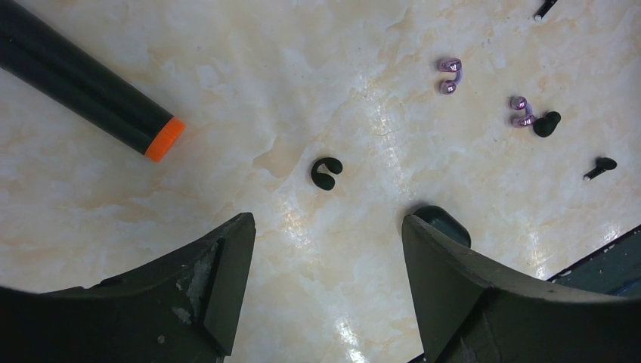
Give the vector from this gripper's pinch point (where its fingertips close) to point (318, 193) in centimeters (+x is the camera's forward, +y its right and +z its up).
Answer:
(12.3, -0.6, 1.0)

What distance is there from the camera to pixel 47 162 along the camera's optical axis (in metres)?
0.219

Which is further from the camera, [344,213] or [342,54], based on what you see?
[344,213]

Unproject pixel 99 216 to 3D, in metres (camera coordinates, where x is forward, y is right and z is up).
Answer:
(0.233, -0.163, -0.025)

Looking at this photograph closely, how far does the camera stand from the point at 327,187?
0.264 metres

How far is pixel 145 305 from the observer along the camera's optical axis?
0.063 meters

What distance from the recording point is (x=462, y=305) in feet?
0.268

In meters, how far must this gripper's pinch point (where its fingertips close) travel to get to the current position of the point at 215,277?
0.061

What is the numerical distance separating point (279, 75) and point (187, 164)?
96 millimetres

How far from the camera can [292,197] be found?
26.7 cm

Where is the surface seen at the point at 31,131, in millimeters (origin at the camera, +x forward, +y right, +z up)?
(213, -194, 33)

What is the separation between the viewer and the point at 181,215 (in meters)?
0.247

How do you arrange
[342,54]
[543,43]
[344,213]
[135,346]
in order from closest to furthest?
[135,346]
[342,54]
[344,213]
[543,43]

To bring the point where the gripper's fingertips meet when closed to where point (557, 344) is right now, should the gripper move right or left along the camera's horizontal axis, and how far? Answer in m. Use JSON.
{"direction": "right", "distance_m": 0.038}

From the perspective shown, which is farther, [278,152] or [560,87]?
[560,87]

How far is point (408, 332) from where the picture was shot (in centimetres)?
32.3

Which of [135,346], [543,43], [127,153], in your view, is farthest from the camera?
[543,43]

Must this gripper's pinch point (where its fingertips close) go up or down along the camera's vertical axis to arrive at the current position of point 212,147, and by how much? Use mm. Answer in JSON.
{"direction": "up", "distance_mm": 45}

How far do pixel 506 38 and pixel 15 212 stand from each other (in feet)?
1.338

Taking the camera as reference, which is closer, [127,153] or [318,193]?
[127,153]

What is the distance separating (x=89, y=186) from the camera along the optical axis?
8.96 inches

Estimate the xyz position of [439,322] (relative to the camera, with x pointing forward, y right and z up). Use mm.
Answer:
(99, 35, -43)

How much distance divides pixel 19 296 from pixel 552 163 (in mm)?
398

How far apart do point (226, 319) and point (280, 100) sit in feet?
0.581

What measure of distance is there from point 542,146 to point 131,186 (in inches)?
14.57

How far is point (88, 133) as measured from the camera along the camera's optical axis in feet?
0.726

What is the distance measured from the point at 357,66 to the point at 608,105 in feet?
0.918
